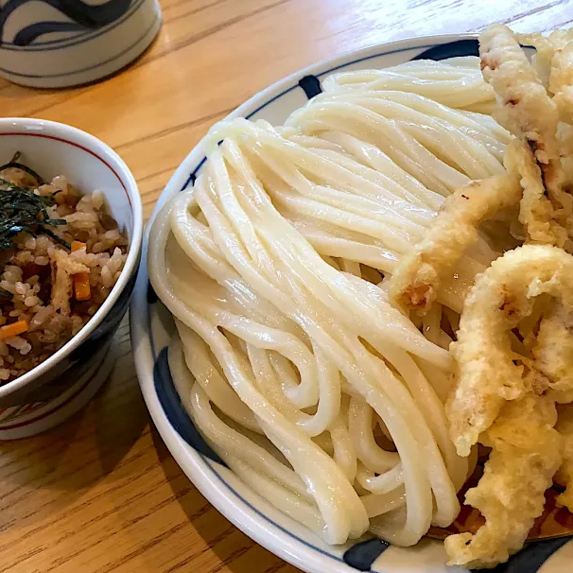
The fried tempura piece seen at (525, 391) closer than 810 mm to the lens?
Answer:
yep
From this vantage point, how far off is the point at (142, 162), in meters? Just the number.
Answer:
0.53
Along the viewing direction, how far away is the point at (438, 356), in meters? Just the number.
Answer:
0.38
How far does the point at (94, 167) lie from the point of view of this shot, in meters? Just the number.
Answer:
0.44
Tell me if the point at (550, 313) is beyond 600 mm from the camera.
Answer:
nope
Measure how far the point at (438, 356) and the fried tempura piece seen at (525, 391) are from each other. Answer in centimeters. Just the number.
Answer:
3
